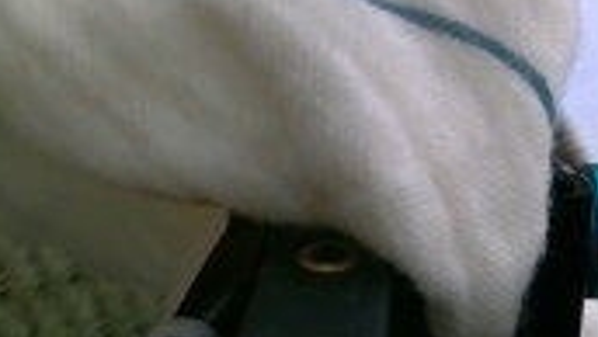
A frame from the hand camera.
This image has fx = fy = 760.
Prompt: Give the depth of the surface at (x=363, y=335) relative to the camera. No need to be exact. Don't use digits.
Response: Sixty-four millimetres

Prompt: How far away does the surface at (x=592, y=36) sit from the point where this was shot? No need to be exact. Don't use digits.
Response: Four hundred seventy-two millimetres

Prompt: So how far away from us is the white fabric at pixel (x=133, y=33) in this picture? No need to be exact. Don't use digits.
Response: Eighty-three millimetres

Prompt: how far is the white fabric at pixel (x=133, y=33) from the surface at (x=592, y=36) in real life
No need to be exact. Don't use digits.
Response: Four hundred forty-eight millimetres

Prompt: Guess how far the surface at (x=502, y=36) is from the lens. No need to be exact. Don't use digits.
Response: Seventy-seven millimetres

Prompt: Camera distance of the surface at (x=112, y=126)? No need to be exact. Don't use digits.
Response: Eighty-four millimetres

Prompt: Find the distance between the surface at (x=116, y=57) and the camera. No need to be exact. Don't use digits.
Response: Eighty-three millimetres

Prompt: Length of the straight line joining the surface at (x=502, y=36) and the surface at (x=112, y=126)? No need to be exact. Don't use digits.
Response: Forty-three millimetres

